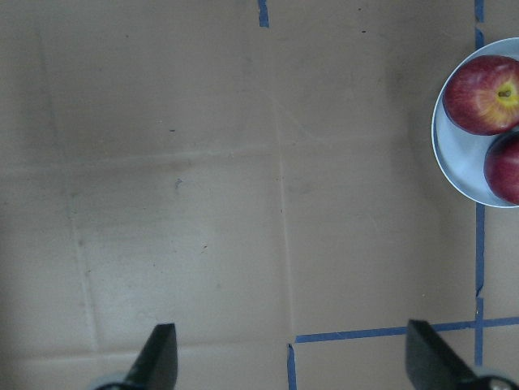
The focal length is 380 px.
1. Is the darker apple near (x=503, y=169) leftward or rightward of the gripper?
The darker apple near (x=503, y=169)? right.
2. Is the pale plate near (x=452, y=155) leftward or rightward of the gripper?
The pale plate near (x=452, y=155)? right.
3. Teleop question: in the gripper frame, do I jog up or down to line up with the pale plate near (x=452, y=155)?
Shift up.
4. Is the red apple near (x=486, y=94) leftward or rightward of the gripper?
The red apple near (x=486, y=94)? right.
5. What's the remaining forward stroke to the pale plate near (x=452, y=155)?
Approximately 28.1 cm.
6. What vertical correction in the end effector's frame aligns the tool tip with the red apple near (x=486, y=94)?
Go 13.0 cm up.
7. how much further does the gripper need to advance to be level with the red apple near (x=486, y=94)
About 21.3 cm.
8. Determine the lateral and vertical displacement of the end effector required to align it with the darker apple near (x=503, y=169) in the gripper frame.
Go 24.1 cm right and 5.8 cm up.
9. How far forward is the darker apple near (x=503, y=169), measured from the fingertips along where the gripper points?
About 24.2 cm, forward only.
